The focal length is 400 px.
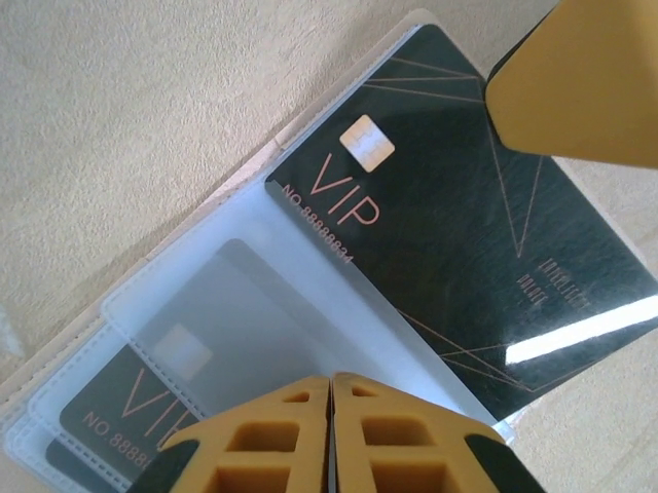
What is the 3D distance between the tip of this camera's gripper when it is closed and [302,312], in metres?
0.019

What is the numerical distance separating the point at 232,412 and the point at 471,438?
41 millimetres

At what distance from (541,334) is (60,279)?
4.56 inches

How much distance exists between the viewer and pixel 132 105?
9.9cm

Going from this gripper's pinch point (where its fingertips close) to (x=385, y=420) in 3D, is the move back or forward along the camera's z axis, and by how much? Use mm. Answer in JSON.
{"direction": "back", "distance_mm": 23}

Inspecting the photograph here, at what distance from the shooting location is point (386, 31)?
114mm

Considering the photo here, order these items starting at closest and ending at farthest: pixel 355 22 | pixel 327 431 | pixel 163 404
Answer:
pixel 327 431 < pixel 163 404 < pixel 355 22

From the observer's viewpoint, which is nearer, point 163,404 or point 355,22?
point 163,404

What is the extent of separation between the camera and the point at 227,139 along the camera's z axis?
0.341 ft

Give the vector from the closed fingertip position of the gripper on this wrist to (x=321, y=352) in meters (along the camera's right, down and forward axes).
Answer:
(-0.002, -0.008, 0.004)

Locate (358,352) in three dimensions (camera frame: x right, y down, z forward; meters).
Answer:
(0.008, 0.027, 0.099)

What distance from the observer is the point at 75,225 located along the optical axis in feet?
0.314

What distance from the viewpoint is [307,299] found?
0.320 ft

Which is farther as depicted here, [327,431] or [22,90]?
[22,90]

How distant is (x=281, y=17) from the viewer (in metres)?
0.108

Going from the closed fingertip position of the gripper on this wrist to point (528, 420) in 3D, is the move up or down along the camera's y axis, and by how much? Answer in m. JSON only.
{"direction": "down", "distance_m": 0.018}

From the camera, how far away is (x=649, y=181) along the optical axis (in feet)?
0.426

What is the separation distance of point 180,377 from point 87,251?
0.125 feet

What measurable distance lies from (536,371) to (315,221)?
6.5cm

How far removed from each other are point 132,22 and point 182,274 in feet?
0.215

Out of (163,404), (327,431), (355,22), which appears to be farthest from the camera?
(355,22)

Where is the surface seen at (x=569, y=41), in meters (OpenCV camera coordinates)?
(0.039, -0.032, 0.063)

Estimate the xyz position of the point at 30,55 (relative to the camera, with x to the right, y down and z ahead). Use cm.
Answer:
(-7.1, -4.5, 9.5)

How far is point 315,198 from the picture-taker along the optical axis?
0.096 meters

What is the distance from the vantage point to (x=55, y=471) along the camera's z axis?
0.287 feet

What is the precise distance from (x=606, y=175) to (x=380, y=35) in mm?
84

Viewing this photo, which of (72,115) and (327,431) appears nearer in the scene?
(327,431)
